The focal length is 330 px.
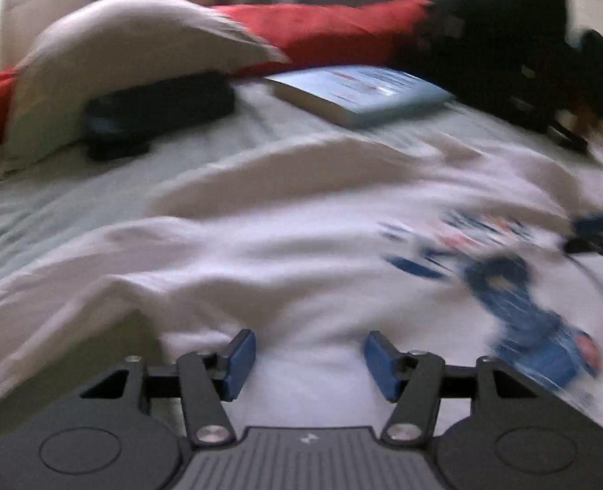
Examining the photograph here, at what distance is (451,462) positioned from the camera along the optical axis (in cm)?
4.5

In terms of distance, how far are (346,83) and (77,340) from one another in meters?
0.447

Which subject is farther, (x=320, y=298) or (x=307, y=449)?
(x=320, y=298)

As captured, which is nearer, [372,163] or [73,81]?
[372,163]

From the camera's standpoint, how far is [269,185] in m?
0.236

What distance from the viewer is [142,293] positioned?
14.0 centimetres

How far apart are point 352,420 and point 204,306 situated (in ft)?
0.288

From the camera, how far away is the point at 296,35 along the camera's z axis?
0.552m

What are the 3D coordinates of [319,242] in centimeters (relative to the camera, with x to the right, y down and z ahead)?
(1.1, -0.1, 19.2)

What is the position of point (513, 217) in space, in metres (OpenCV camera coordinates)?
(0.175, -0.025, 0.228)

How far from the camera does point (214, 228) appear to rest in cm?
19.9

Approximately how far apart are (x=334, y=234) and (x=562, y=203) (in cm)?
25.6

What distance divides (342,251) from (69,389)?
166 mm

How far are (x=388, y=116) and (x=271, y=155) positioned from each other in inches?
9.04

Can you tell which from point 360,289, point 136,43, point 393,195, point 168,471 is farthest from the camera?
point 136,43

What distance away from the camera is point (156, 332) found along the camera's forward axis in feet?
0.451

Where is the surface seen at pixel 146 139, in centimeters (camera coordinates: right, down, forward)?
(-17.6, -12.1, 32.6)

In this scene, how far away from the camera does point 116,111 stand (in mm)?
318

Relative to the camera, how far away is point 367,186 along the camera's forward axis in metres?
0.250

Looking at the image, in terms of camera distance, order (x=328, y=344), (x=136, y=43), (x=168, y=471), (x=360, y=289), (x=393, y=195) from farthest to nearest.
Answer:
1. (x=136, y=43)
2. (x=393, y=195)
3. (x=360, y=289)
4. (x=328, y=344)
5. (x=168, y=471)

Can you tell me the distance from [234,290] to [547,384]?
0.176 m

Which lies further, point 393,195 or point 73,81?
point 73,81

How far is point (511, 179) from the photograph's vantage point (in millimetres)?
277
